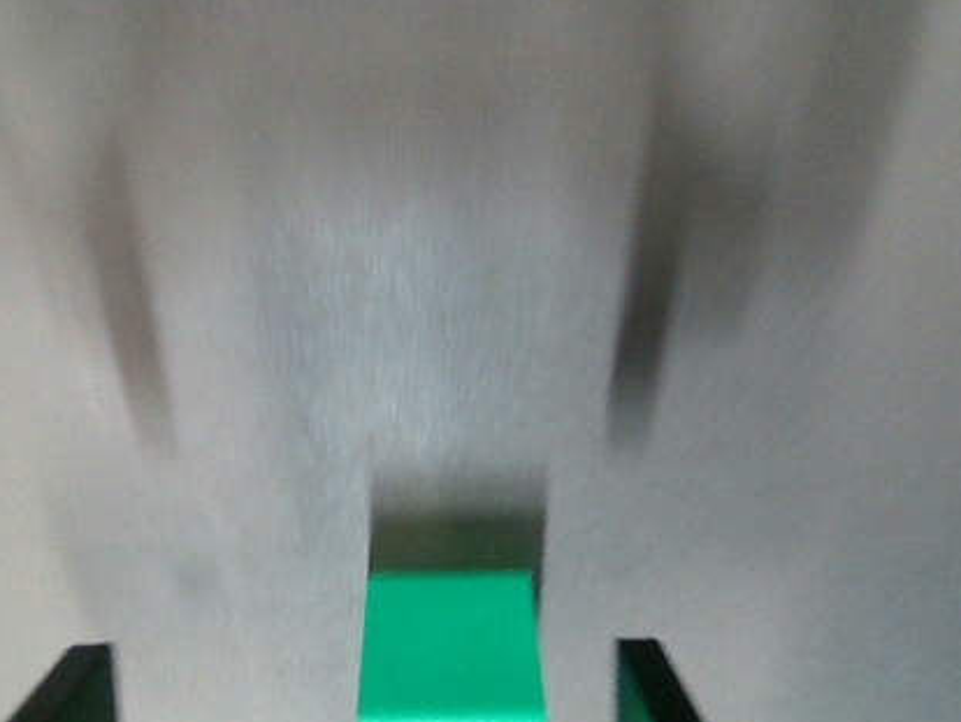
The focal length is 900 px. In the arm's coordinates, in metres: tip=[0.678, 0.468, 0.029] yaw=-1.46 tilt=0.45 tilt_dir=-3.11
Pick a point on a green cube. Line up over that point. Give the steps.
Green cube: pixel (453, 697)
Going straight down, the gripper lands at: (379, 520)
Offset right in the image ~ 0.016 m
Offset up in the image ~ -0.011 m
Image right, in the arm's axes = (cos(yaw), sin(yaw)) = (cos(-1.46), sin(-1.46)) = (0.111, -0.994)
Image up, in the arm's axes = (-sin(yaw), cos(yaw)) = (0.994, 0.111)
Move = offset right * image right + offset up * image up = 0.016 * (0.111, -0.994) + (-0.011) * (0.994, 0.111) = (-0.009, -0.017) m
New position = tip + move = (0.678, 0.468) + (-0.009, -0.017) = (0.669, 0.451) m
Length of the move = sqrt((-0.009)**2 + (-0.017)**2) = 0.019 m
Lined up already (within 0.02 m)? 0.019 < 0.02, so yes
